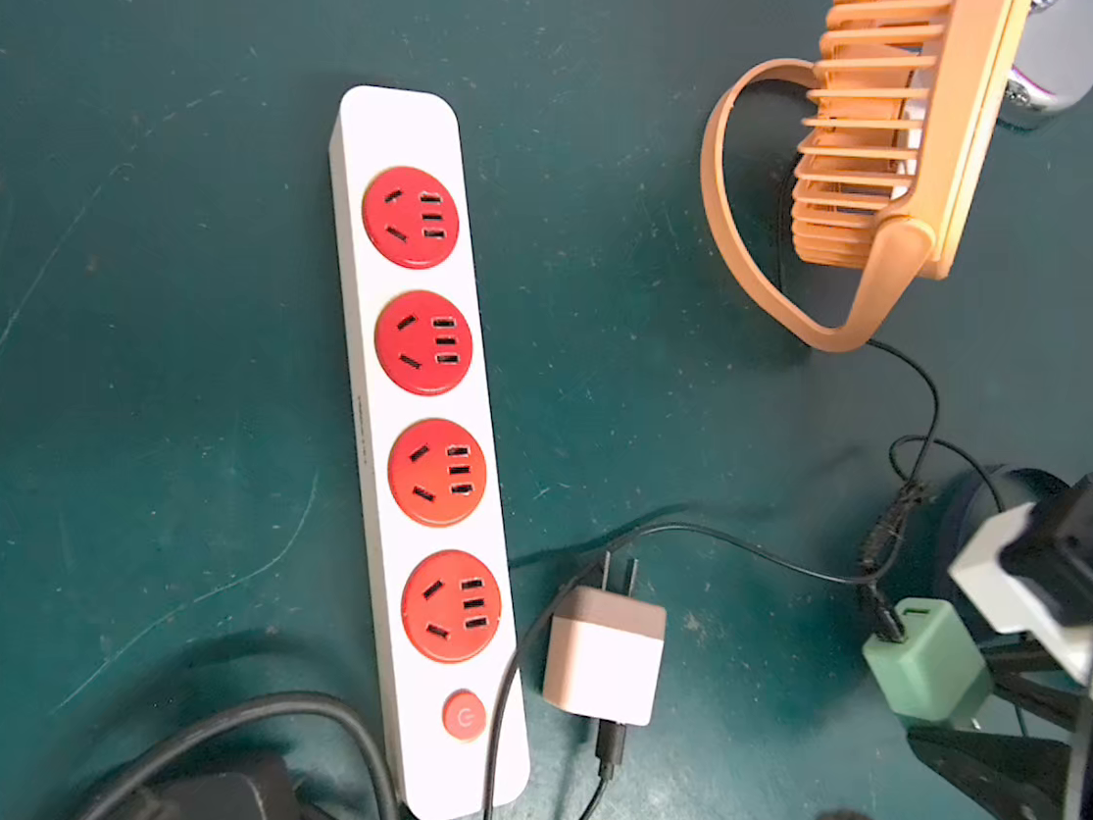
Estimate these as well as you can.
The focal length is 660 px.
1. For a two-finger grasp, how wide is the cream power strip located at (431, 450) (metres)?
0.049 m
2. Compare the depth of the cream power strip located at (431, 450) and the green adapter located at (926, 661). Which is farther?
the green adapter
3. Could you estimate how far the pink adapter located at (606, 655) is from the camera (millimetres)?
252 mm
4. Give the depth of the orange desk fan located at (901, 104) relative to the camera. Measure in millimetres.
245 mm
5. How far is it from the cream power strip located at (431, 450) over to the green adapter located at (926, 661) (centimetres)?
22.7 cm
